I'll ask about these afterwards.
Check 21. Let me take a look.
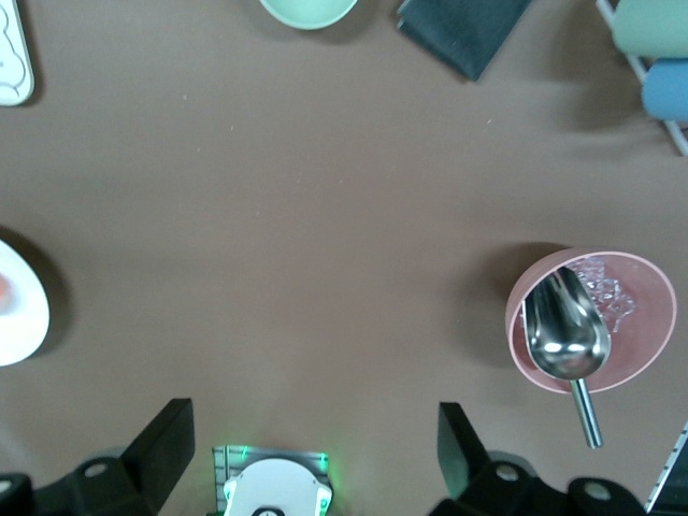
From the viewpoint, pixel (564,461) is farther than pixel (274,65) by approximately 21.1 cm.
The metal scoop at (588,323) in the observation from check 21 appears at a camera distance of 51.1 cm.
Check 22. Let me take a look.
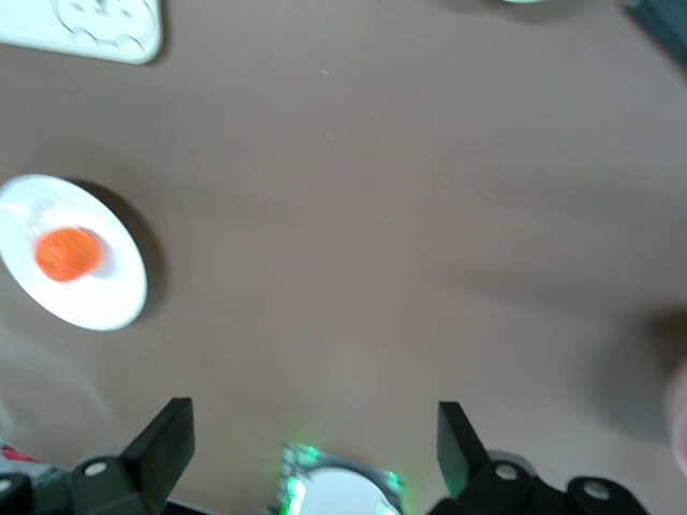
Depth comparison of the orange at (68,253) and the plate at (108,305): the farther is the plate.
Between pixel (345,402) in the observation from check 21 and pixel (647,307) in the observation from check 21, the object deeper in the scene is pixel (345,402) in the observation from check 21.
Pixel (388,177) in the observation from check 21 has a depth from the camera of 53.4 cm.
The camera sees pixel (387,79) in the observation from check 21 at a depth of 49.2 cm.
